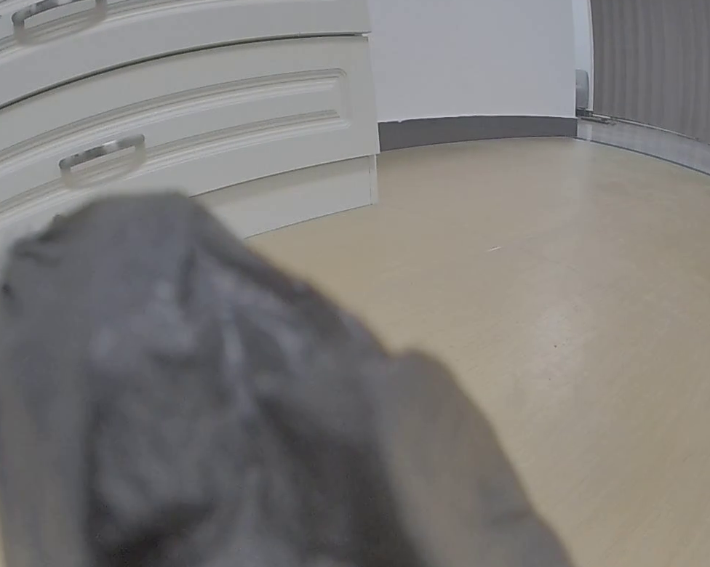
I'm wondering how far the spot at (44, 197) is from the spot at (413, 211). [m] The distance of the spot at (413, 211) from the spot at (44, 197) is about 0.521 m.
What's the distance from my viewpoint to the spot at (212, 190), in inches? The distance from the camera to the spot at (212, 190) is 19.3 in.
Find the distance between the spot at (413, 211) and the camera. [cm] From the lens, the spot at (413, 211) is about 62.0 cm away.
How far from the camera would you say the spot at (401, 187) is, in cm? The distance from the camera to the spot at (401, 187) is 78.1 cm.
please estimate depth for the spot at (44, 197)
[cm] From the lens, the spot at (44, 197) is about 36.4 cm away.
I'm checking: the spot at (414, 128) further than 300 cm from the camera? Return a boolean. false
